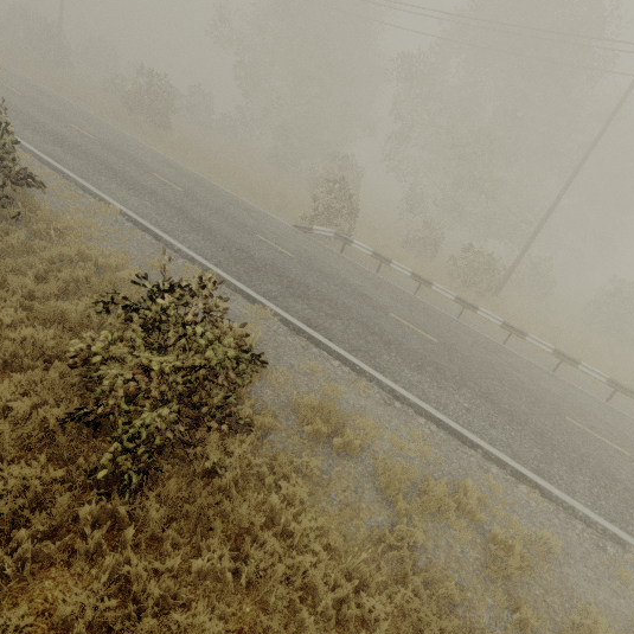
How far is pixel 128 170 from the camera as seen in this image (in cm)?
1559

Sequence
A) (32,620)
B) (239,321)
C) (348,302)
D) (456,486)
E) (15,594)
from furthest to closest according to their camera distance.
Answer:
(348,302), (239,321), (456,486), (15,594), (32,620)

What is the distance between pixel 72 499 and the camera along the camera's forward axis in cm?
469

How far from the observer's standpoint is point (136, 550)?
4315mm

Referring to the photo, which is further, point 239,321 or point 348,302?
point 348,302

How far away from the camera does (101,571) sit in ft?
12.8

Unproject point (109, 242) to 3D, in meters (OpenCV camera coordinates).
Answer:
(-5.42, -1.95, 10.32)

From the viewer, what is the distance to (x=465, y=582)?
5.24 m

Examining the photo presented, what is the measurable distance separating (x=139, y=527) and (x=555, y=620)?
585 cm

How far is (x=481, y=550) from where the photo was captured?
18.7 ft

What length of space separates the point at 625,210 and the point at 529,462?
1306 inches

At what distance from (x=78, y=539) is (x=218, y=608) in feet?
5.73

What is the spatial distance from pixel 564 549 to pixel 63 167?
17363 mm

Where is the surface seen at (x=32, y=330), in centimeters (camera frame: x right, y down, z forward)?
(-437, 21, 609)

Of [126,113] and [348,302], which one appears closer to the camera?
[348,302]

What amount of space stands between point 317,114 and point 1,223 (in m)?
31.4

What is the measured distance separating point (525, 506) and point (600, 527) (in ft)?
5.30

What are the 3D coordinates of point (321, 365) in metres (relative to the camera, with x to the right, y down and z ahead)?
(0.13, 1.13, 8.77)

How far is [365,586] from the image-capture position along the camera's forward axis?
193 inches

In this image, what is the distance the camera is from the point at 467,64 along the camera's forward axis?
85.6ft

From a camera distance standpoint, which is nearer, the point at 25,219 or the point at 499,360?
the point at 25,219

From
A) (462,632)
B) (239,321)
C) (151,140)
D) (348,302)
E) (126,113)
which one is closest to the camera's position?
(462,632)
